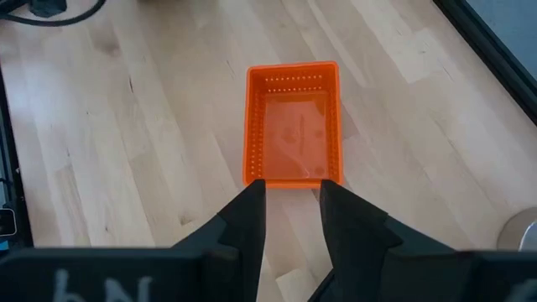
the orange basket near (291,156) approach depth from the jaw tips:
241 mm
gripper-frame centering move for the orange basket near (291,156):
right 21 mm, down 81 mm
